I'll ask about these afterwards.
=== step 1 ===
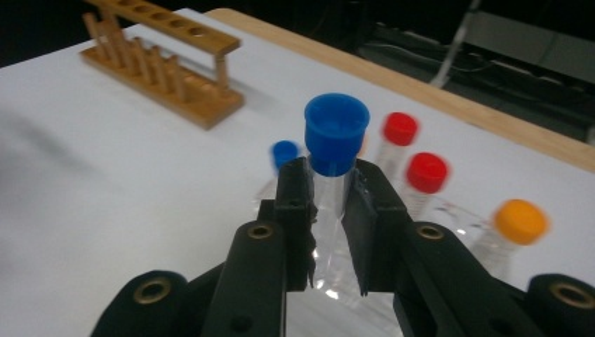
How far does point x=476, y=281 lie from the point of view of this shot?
Point x=476, y=281 sits about 5.5 cm away.
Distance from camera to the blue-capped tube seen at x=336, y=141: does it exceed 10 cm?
No
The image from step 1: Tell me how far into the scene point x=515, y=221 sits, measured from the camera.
The depth is 14.5 cm.
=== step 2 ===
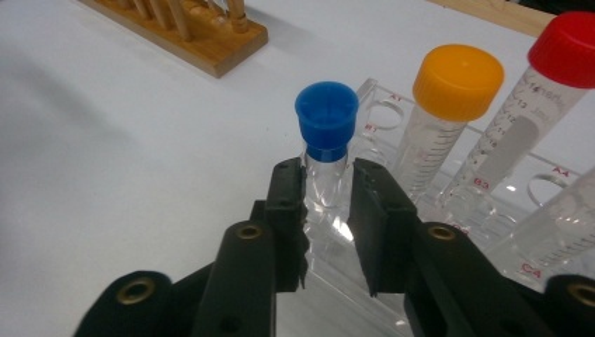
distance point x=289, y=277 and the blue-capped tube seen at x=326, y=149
approx 3.4 cm
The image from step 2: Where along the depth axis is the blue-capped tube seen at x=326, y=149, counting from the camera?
Looks like 7.1 cm.
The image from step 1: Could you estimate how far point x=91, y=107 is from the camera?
36.3 cm or so.
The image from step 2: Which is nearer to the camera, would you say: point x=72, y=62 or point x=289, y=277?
Point x=289, y=277 is closest.
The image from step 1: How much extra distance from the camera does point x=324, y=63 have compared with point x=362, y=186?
Looks like 43.2 cm.
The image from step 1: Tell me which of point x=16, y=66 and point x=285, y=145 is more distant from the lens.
Point x=16, y=66, I'd say.
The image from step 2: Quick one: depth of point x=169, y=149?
About 22.0 cm.
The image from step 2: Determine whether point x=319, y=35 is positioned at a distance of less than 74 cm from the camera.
Yes
